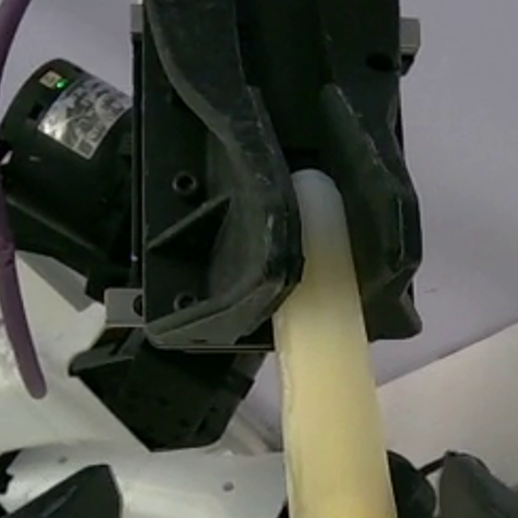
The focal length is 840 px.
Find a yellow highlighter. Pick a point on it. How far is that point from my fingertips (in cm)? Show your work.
Where the fingertips would meet: pixel (278, 477), depth ≈ 14.9 cm
Yellow highlighter: pixel (342, 512), depth ≈ 12.7 cm
Ahead = object depth − fingertip depth = 12.7 − 14.9 = -2.2 cm
Right of the fingertips ≈ 1.0 cm
Down from the fingertips ≈ 0.2 cm
Total distance = √(ahead² + right² + down²) = √((-2.2)² + 1.0² + 0.2²) = 2.4 cm
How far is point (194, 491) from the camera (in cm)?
45.4
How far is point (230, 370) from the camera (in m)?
0.33
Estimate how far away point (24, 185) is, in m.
0.29
